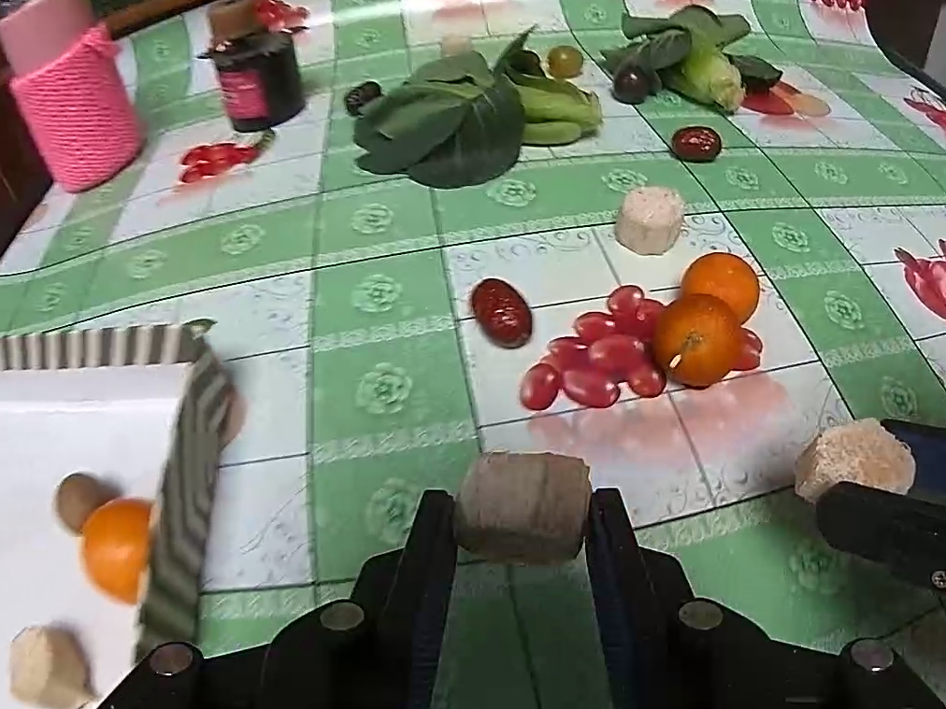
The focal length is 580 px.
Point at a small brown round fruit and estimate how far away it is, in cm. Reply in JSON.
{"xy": [81, 493], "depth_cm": 14.5}
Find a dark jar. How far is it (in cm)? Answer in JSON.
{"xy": [253, 59], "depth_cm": 29.6}
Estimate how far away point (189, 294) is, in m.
0.234
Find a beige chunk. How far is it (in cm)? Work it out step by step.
Location: (523, 505)
Edge pixels: (456, 508), (587, 508)
Size in pixels = 587 - 456 = 131 px
Actual size ~ 2.5 cm
Depth = focal length * actual size / size in pixels = 580 * 2.5 / 131 = 11.1 cm
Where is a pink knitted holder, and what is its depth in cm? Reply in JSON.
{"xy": [77, 109], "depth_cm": 26.4}
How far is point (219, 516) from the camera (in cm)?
16.7
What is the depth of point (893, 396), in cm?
19.4
